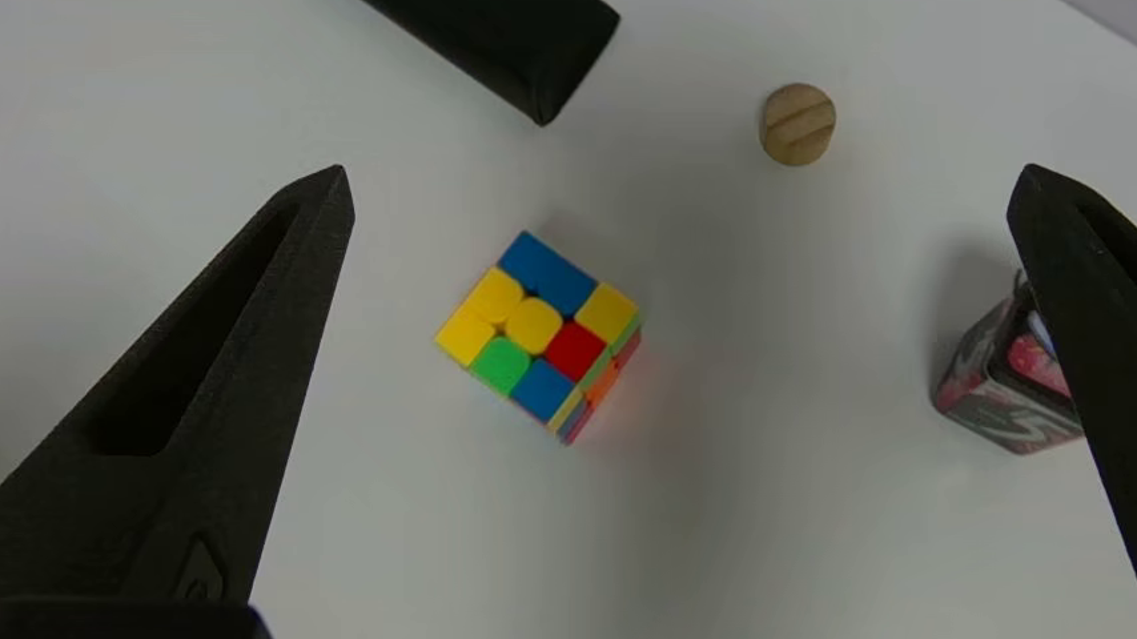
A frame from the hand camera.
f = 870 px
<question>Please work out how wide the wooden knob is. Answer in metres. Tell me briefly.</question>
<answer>0.032 meters wide.</answer>
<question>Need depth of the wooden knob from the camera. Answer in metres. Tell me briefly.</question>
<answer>0.397 meters or so.</answer>
